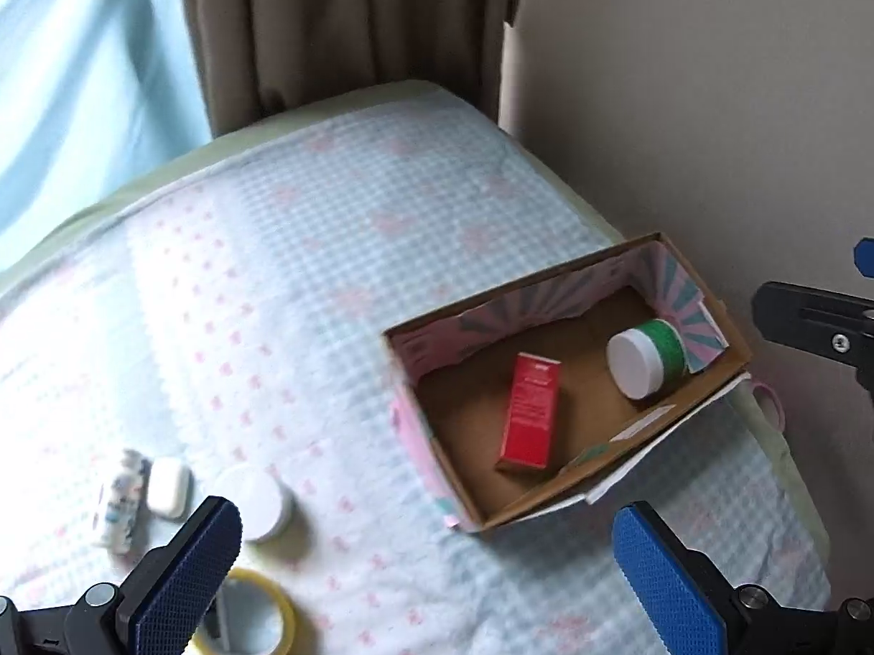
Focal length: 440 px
Assuming grippers parked at each side edge of the image and the closer one picks things up, will the left gripper pick up the white lid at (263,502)?
Answer: Yes.
Would the white lid appear on the right or left if this photo were shown unmirrored?
Answer: Left.
